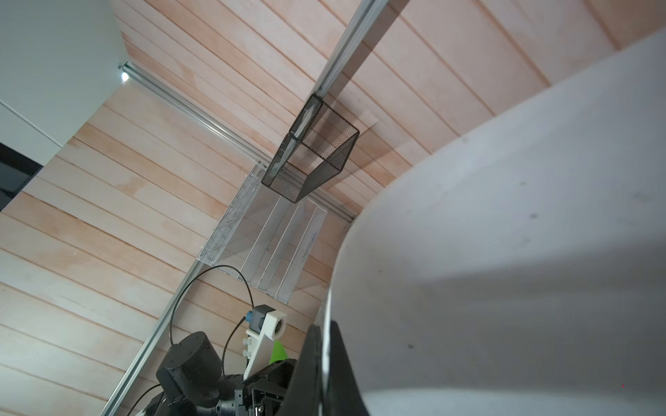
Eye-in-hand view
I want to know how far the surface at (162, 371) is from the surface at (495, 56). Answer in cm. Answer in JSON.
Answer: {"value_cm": 62.5}
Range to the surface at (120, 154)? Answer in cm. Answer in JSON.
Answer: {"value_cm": 74.2}
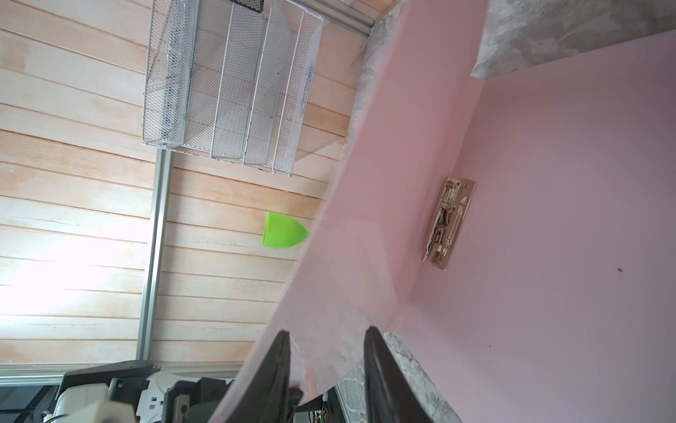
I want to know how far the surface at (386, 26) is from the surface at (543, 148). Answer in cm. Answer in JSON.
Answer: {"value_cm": 45.1}
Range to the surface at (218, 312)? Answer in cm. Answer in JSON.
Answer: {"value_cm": 73.7}
